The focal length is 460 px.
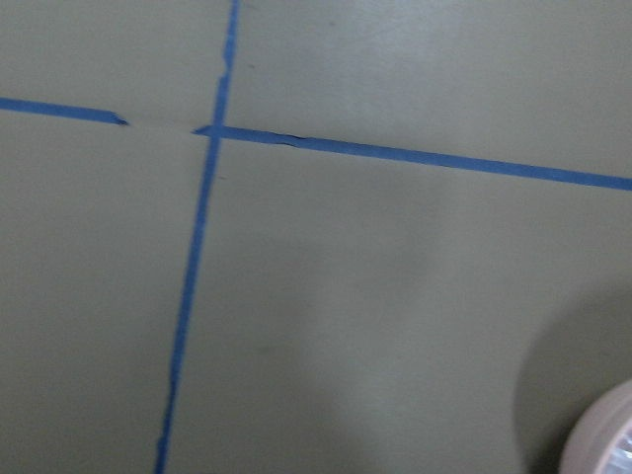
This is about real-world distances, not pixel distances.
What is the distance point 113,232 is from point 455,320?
0.288m

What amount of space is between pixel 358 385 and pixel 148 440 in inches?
6.89

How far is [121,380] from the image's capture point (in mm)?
369

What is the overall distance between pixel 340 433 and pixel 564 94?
1.087ft

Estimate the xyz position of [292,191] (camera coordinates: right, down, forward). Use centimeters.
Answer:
(-2.0, -3.6, 37.3)

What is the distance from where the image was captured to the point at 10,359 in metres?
0.370

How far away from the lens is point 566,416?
1.201ft

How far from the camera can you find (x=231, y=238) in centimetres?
37.2

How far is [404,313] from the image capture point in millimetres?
370

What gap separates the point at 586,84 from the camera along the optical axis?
0.375 meters

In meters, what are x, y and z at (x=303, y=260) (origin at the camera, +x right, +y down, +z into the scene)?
(-0.011, 0.020, 0.371)

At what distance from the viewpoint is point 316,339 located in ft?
1.211

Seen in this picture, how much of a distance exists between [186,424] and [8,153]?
0.872 ft

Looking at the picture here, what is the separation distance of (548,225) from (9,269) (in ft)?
1.448

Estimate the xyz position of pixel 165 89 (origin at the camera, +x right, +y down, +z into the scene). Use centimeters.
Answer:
(-12.5, -12.1, 37.6)

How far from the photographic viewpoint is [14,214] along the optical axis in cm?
37.4

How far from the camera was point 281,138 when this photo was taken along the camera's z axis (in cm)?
37.5

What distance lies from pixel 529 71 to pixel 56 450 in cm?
49.4
